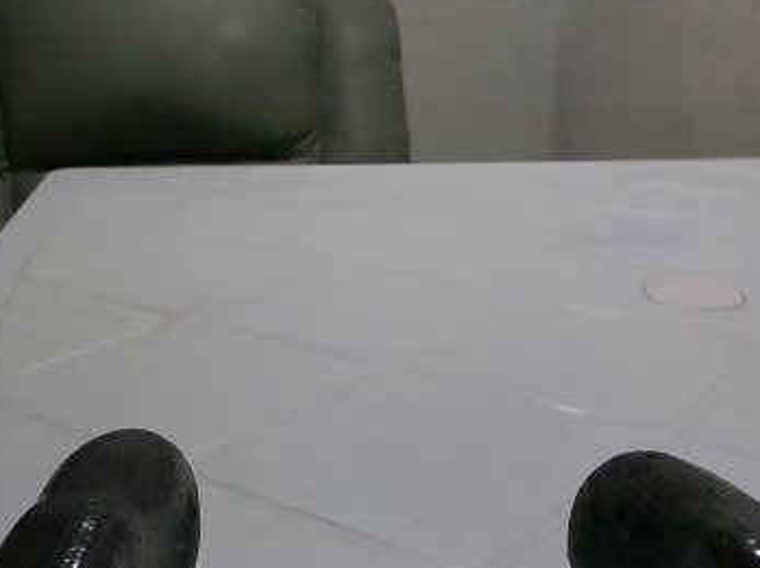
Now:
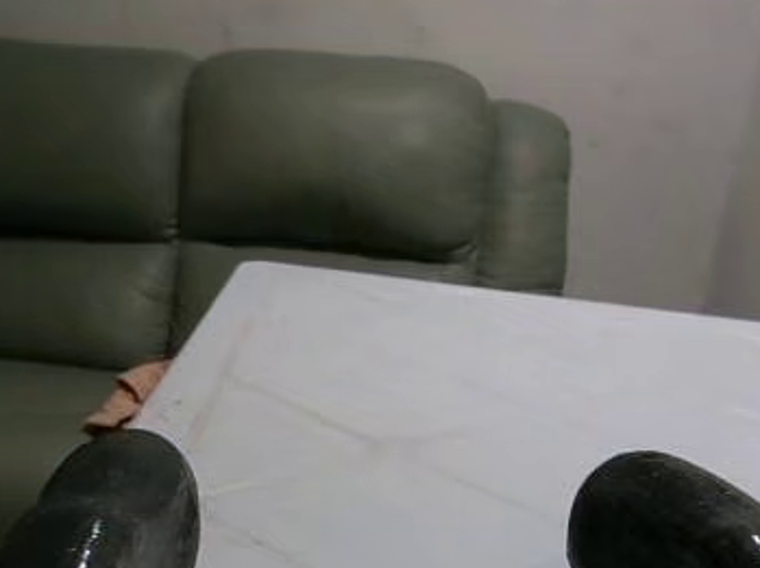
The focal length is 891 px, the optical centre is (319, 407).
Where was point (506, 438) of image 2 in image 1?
[304, 293]
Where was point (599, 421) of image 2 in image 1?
[400, 265]
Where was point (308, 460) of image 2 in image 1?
[99, 339]
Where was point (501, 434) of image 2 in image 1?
[301, 289]
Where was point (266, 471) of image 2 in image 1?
[55, 355]
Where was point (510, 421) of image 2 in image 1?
[311, 277]
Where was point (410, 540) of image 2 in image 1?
[194, 393]
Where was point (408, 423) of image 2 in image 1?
[207, 293]
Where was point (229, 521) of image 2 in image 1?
[10, 404]
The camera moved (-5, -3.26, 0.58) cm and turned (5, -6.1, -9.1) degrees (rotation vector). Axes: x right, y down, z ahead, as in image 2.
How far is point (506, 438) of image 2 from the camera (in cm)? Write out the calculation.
In image 1: (304, 293)
Lens distortion: small
Corrected for the turn = (304, 293) rotated by (-5, 6.1, 9.1) degrees = (411, 377)
Parallax in x = 411 - 506 = -95 px
Pixels from centre = 411 - 319 = 92 px
Depth = (focal length × move right - pixels from centre × move ahead) / parallax = (891 × (-5) - 92 × 0.58) / (-95) = (-4455 - 53.36) / (-95) = -4508.36 / (-95) = 47.5 cm
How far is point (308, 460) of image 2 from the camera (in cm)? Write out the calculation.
In image 1: (99, 339)
Lens distortion: small
Corrected for the turn = (99, 339) rotated by (-5, 6.1, 9.1) degrees = (205, 392)
Parallax in x = 205 - 308 = -103 px
Pixels from centre = 205 - 319 = -114 px
Depth = (focal length × move right - pixels from centre × move ahead) / parallax = (891 × (-5) - (-114) × 0.58) / (-103) = (-4455 - (-66.12)) / (-103) = -4388.88 / (-103) = 42.6 cm
